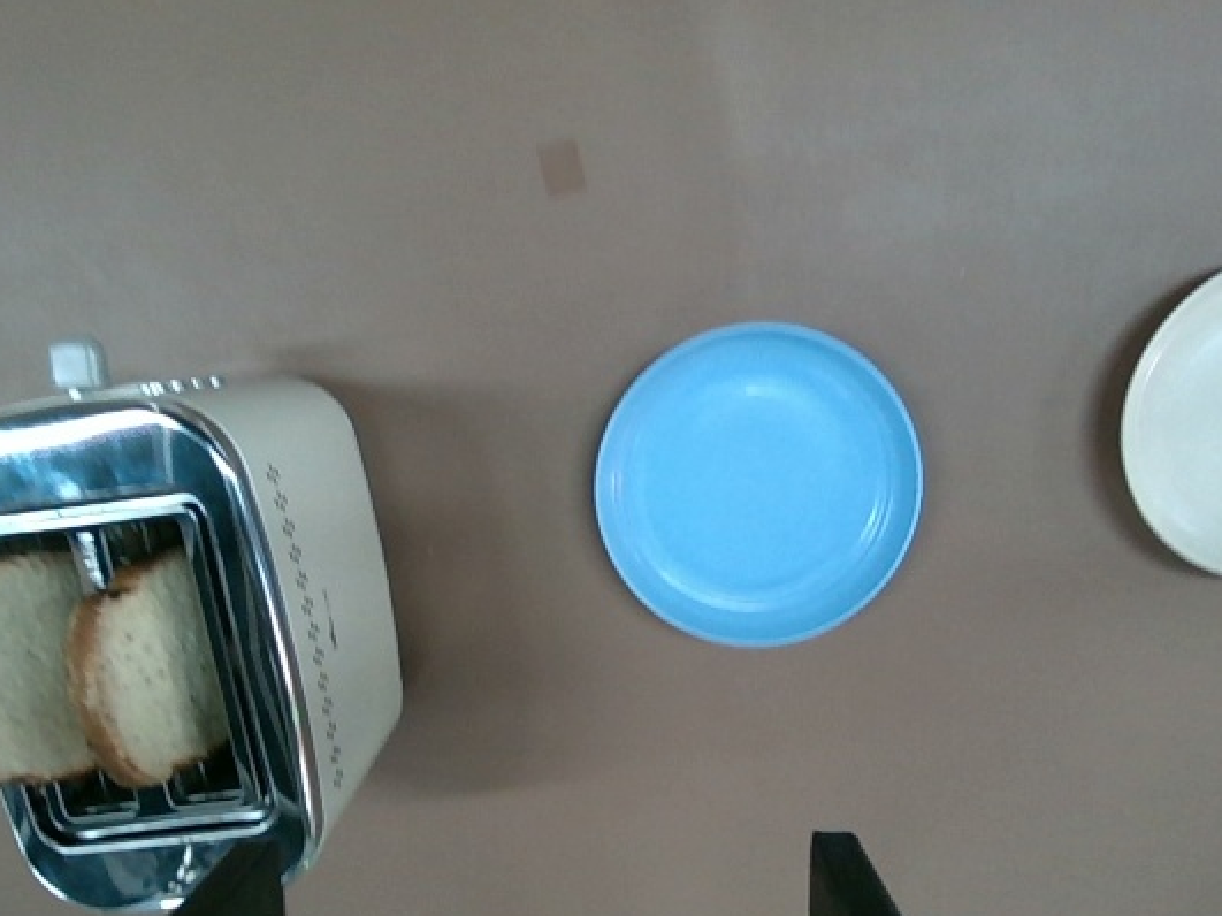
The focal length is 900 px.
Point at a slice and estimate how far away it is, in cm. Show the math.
Pixel: (143, 668)
Edge pixels: (117, 573), (167, 778)
Apparent span = √((167 - 117)² + (778 - 573)²) = 211 px
Actual span ≈ 9.5 cm
Distance = focal length · actual span / apparent span = 900 · 9.5 / 211 = 40.5 cm
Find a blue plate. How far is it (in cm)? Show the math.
Pixel: (762, 461)
Edge pixels: (597, 484), (921, 484)
Apparent span = 921 - 597 = 324 px
Actual span ≈ 19.9 cm
Distance = focal length · actual span / apparent span = 900 · 19.9 / 324 = 55.3 cm
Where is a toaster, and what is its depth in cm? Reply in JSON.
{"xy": [240, 472], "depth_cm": 39.6}
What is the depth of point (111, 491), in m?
0.39
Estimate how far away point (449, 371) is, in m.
0.56
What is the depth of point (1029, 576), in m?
0.58
